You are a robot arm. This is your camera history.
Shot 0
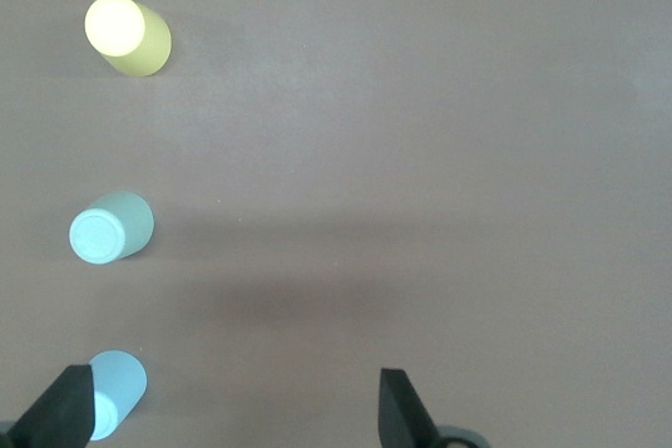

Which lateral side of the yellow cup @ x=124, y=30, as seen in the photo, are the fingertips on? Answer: right
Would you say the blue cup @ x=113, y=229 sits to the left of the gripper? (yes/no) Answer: Yes
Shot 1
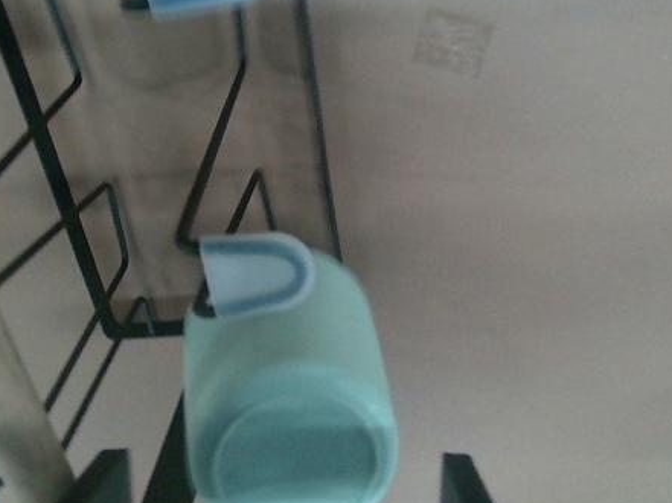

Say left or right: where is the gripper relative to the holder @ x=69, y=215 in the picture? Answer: right
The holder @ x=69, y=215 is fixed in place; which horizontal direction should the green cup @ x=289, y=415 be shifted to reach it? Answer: left
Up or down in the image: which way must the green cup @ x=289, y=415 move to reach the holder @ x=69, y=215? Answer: up
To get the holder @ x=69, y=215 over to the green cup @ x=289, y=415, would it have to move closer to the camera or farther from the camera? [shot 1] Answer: closer
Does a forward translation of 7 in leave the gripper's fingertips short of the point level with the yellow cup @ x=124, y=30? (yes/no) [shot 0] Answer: Yes
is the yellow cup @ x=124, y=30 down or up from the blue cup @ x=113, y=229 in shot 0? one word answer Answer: up
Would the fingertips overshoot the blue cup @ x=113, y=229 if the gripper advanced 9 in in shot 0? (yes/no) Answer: No
